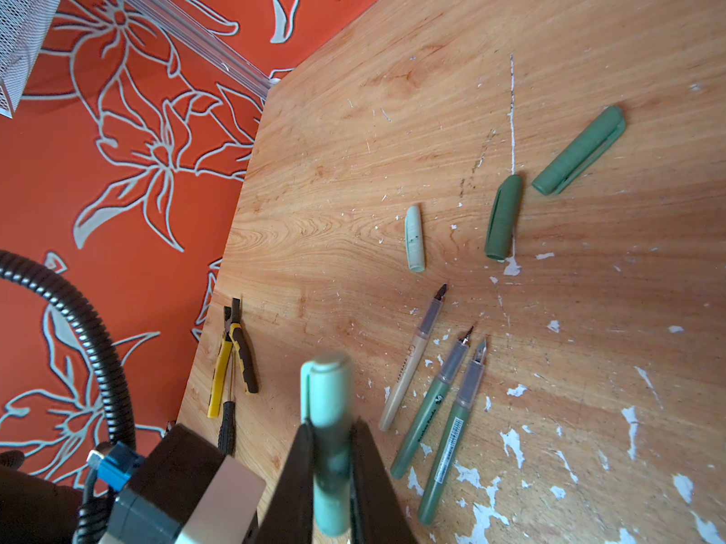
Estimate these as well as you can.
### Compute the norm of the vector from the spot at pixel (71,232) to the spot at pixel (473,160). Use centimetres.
63.4 centimeters

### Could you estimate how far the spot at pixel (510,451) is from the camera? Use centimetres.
20.2 centimeters

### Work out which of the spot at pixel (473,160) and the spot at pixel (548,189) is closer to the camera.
the spot at pixel (548,189)

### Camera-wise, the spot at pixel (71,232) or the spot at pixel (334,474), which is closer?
the spot at pixel (334,474)

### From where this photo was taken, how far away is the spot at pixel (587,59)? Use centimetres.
22.7 centimeters

